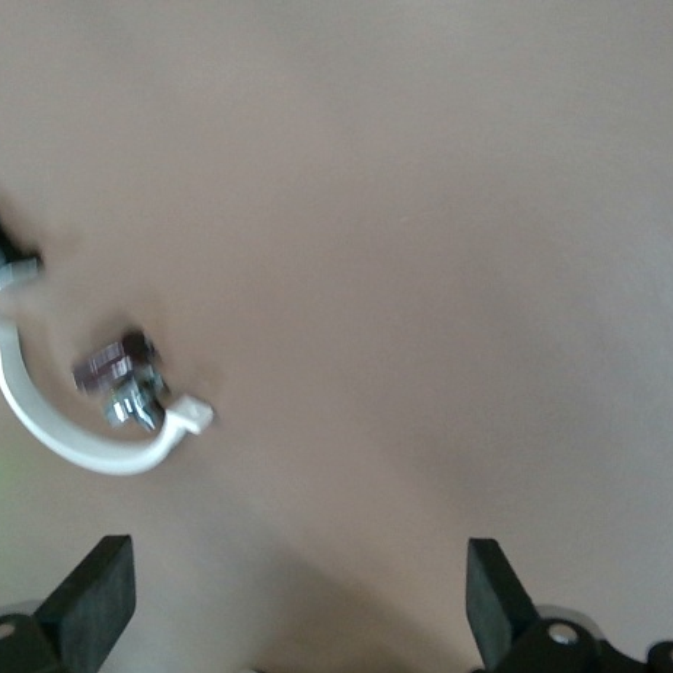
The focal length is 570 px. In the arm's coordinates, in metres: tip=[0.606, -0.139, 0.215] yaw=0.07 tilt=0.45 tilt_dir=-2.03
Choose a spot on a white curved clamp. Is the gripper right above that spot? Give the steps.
White curved clamp: pixel (102, 455)
Going straight down, the gripper lands at: (399, 300)
Gap right in the picture ~ -0.242 m
Gap up in the picture ~ -0.151 m
Picture right, in the arm's axes = (cos(yaw), sin(yaw)) = (cos(0.07), sin(0.07)) = (0.998, 0.070)
Picture up, in the arm's axes = (-sin(yaw), cos(yaw)) = (-0.070, 0.998)
Move = gap right * picture right + gap up * picture up = -0.242 * (0.998, 0.070) + (-0.151) * (-0.070, 0.998) = (-0.231, -0.168) m
New position = tip + move = (0.606, -0.139) + (-0.231, -0.168) = (0.375, -0.307) m
Distance to move = sqrt((-0.231)**2 + (-0.168)**2) = 0.286 m
Lined up (within 0.02 m)? 0.286 >= 0.02, so no
